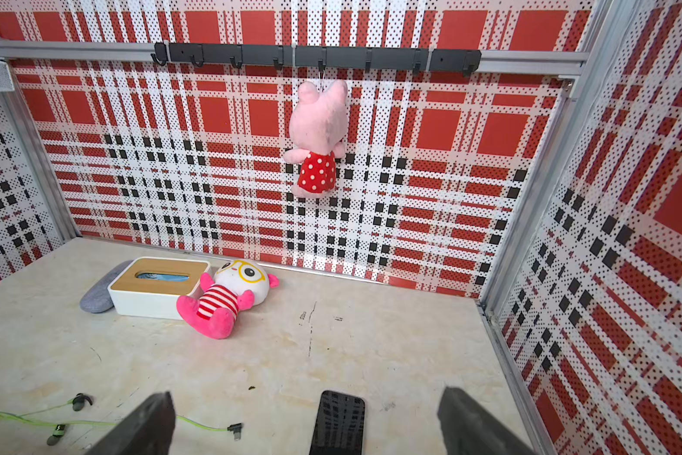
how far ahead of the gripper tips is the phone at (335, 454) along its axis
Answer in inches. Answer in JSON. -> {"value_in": 7.0}
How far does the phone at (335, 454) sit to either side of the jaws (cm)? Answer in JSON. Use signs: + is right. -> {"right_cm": 4.3}
